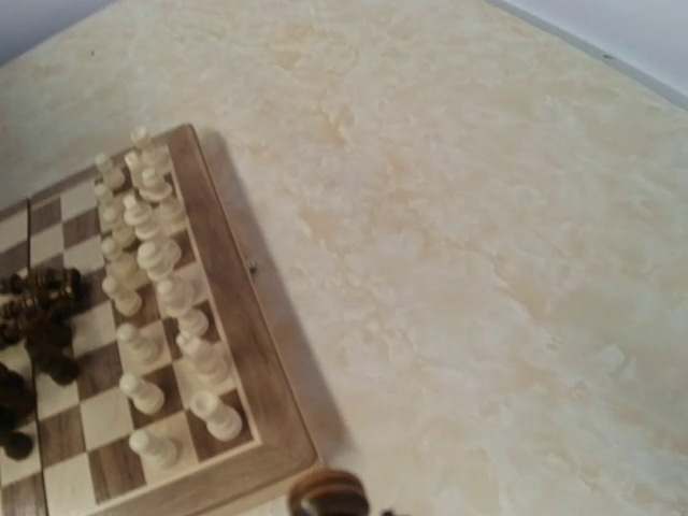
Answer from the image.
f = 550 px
Seen from the camera, the spot at pixel (588, 359) lies at a depth of 27.4 centimetres.
From where the picture was taken, the spot at pixel (320, 445) is about 27.5 centimetres away.
The depth of the spot at pixel (307, 51) is 49.2 centimetres.
